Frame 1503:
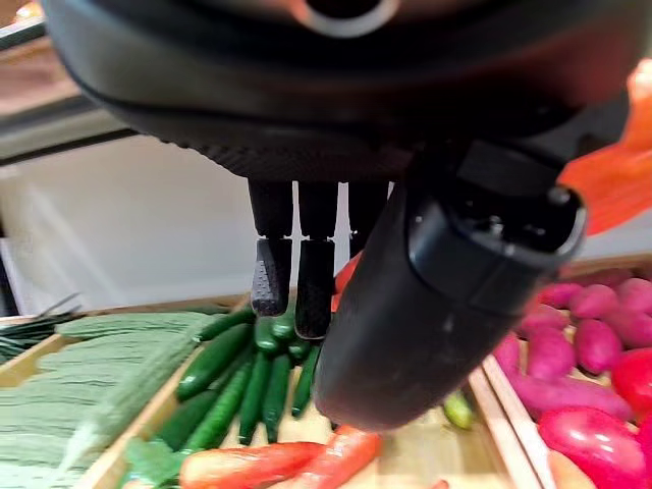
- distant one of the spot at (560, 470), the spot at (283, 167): The spot at (560, 470).
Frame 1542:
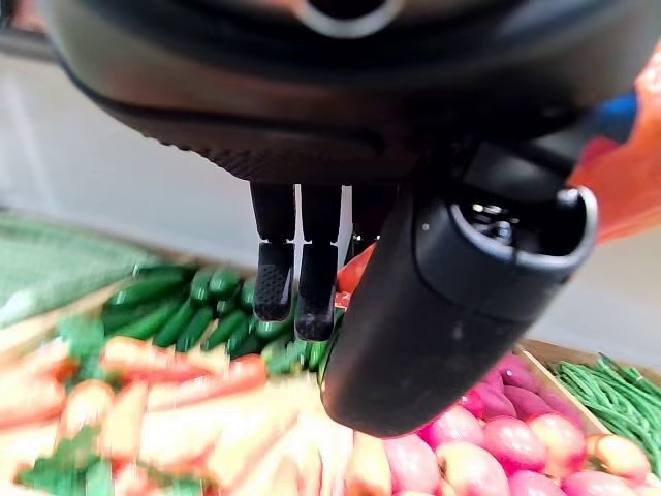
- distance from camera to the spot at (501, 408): 41.4 centimeters.
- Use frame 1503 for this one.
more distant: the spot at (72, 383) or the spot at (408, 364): The spot at (72, 383).
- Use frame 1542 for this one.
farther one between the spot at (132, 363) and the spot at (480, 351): The spot at (132, 363).
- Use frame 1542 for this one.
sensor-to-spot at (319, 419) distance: 32.8 centimeters.
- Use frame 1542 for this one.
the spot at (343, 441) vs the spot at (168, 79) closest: The spot at (168, 79).
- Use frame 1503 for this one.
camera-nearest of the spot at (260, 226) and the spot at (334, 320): The spot at (334, 320).
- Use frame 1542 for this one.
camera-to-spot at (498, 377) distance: 51.2 centimeters.
